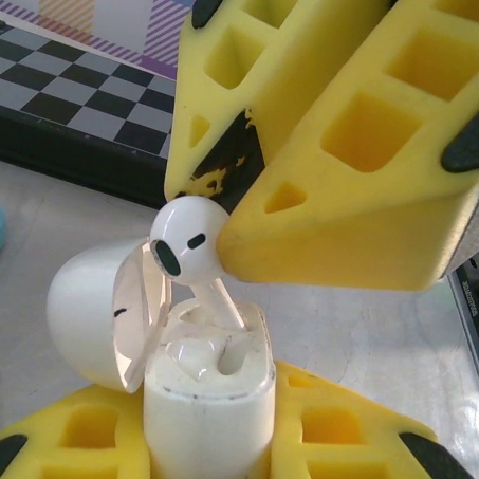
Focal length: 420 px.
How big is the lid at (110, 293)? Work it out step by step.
Actual span ≈ 2.3 cm
Endpoints: (84, 375), (128, 242)
Apparent span = √((128 - 84)² + (375 - 242)²) = 140 px
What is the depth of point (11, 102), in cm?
34.1
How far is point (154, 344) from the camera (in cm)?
7.2
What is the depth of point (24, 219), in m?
0.31
